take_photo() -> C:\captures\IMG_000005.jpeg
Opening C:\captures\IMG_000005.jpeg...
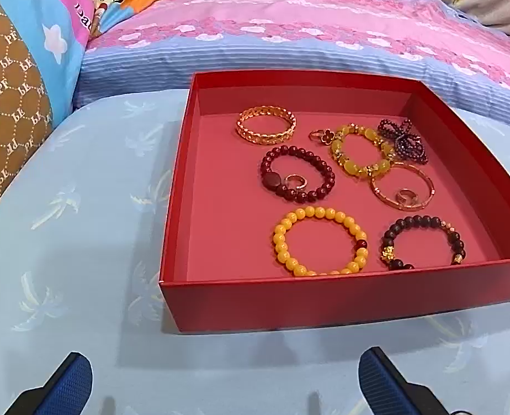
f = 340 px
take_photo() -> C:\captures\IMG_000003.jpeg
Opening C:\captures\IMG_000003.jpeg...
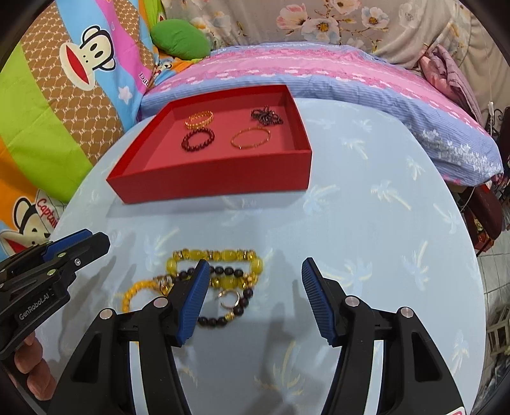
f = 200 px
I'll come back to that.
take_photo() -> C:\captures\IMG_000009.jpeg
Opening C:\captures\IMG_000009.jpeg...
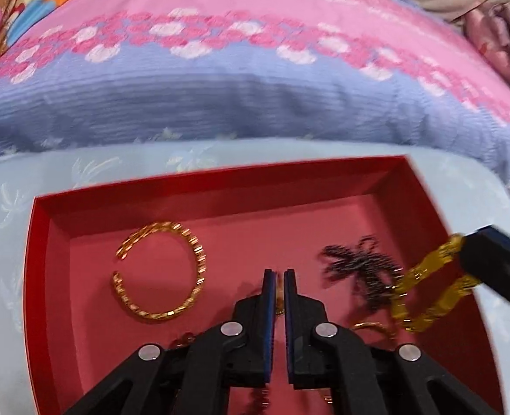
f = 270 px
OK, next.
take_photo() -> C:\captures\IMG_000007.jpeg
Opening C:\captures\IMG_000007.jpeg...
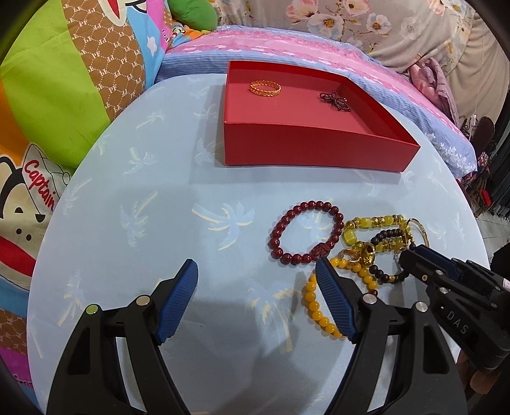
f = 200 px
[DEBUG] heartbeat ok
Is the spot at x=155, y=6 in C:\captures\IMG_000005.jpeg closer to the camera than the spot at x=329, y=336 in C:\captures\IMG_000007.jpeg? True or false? false
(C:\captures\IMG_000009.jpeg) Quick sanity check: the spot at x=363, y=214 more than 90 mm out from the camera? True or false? true
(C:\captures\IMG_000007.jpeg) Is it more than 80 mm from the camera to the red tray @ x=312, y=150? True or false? true
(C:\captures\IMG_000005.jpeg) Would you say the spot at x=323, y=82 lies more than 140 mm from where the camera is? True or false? true
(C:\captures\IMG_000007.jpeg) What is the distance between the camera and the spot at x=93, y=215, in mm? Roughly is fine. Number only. 143
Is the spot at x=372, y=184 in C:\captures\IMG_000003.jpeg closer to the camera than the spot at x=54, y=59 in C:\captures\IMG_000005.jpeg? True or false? true
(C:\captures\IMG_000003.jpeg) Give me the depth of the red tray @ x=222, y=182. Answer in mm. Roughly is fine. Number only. 197
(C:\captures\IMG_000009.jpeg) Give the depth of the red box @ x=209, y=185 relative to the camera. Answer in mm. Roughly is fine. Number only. 143
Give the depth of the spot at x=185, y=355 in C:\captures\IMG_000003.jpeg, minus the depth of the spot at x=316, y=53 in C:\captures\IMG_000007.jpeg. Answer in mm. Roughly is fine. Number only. -377
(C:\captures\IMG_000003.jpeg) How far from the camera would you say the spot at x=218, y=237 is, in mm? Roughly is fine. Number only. 185
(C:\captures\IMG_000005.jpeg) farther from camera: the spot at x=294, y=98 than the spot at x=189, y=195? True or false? true
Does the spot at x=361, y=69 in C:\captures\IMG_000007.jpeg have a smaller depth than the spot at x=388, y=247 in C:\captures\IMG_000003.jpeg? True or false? false
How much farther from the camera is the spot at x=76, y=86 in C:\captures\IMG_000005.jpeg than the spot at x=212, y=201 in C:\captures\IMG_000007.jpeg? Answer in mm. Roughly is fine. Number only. 276
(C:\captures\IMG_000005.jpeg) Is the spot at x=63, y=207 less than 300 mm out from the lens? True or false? true
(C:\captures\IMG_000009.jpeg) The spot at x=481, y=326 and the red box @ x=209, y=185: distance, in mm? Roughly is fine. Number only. 183
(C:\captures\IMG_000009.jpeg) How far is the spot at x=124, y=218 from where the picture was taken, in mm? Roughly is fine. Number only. 147
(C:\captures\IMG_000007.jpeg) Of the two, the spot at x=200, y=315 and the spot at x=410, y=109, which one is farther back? spot at x=410, y=109
